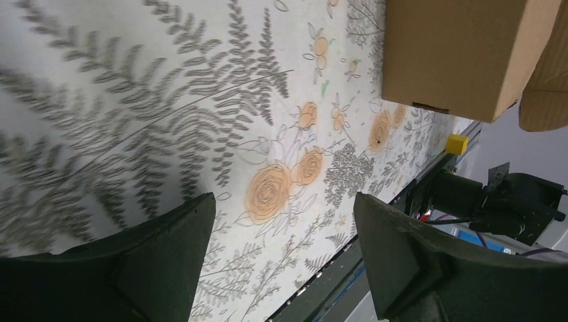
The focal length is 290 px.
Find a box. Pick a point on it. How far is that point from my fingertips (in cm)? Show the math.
Where the fingertips would meet: at (281, 200), depth ≈ 14.9 cm
Box: at (464, 45), depth ≈ 19.0 cm
Forward = object depth - fingertip depth = 19.0 - 14.9 = 4.1 cm
Right of the fingertips ≈ 12.2 cm
Down from the fingertips ≈ -9.8 cm
Distance = √(forward² + right² + down²) = √(4.1² + 12.2² + (-9.8)²) = 16.2 cm
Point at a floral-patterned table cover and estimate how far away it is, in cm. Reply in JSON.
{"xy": [176, 98], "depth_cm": 12.4}
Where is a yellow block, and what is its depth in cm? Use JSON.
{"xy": [456, 144], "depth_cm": 47.2}
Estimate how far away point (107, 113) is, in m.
0.11
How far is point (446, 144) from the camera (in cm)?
48.0
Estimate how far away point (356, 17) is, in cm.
19.9
